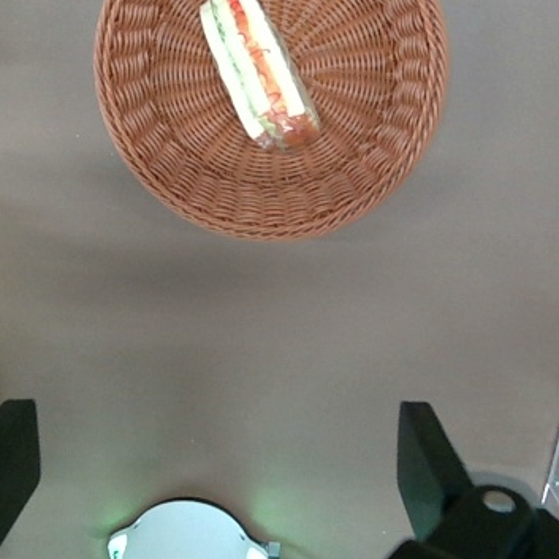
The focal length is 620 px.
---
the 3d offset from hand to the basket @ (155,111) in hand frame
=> Left: 89 millimeters / up: 78 millimeters / forward: 420 millimeters
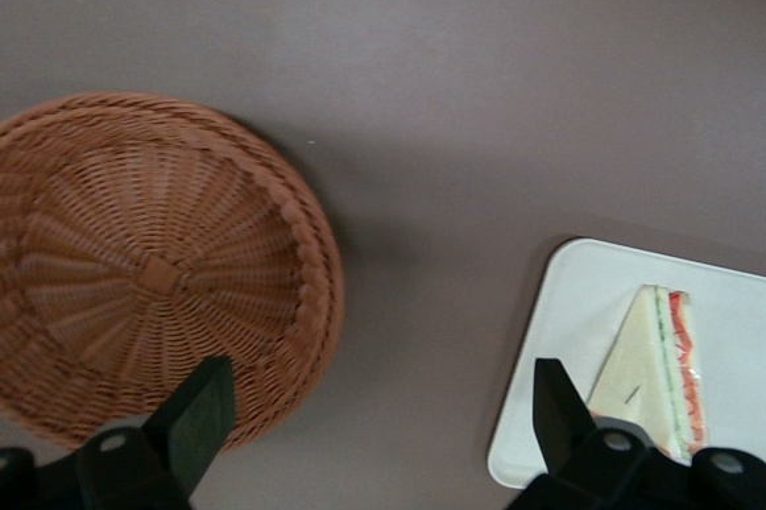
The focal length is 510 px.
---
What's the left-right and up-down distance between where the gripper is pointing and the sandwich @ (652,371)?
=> Right: 208 millimeters / down: 139 millimeters
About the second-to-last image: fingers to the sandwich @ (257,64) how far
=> Around 345 millimeters
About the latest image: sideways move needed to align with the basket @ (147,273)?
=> Left: 215 millimeters
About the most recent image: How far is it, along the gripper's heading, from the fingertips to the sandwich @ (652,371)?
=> Around 254 millimeters
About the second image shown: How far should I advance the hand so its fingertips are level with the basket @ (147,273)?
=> Around 250 millimeters
